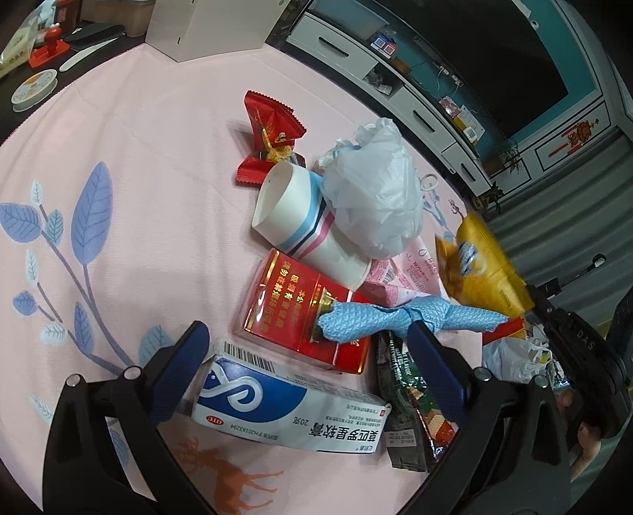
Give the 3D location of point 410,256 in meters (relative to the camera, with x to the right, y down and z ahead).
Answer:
(0.093, 0.001, 0.207)

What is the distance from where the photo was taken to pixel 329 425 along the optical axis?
123mm

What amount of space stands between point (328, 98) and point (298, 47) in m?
1.489

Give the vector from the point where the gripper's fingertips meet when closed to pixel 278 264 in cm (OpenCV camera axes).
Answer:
(-1.8, -2.9, 2.4)

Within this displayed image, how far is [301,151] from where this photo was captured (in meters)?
0.243

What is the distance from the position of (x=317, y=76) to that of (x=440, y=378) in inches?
18.40

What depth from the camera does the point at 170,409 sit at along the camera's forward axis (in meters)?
0.062

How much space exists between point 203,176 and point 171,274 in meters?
0.081

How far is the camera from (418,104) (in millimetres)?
1375

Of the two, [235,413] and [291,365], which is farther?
[291,365]

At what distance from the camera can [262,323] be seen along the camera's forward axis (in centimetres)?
13.2

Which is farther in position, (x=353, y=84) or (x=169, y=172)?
(x=353, y=84)

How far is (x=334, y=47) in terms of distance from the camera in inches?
46.71

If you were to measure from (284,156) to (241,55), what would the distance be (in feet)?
0.782

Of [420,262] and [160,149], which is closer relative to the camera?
[160,149]

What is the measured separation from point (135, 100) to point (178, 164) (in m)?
0.105

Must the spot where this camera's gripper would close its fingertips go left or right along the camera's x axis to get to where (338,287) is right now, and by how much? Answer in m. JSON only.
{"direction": "right", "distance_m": 0.022}

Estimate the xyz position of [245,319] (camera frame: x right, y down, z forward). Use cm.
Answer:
(-3.4, 3.5, 12.9)

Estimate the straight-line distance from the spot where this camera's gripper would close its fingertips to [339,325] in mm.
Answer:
20

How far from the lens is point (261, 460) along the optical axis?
0.116m

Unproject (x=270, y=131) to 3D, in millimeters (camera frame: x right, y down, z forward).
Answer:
(-33, -107, 192)

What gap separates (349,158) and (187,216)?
0.377 ft

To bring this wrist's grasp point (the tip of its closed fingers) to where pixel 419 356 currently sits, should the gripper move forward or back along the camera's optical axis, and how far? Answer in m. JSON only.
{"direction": "back", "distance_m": 0.039}

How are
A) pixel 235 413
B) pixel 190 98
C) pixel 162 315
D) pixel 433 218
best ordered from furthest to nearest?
pixel 433 218 > pixel 190 98 > pixel 162 315 > pixel 235 413

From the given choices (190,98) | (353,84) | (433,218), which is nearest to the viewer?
(190,98)

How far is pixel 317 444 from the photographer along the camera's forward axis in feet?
0.378

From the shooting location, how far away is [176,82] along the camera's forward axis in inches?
7.46
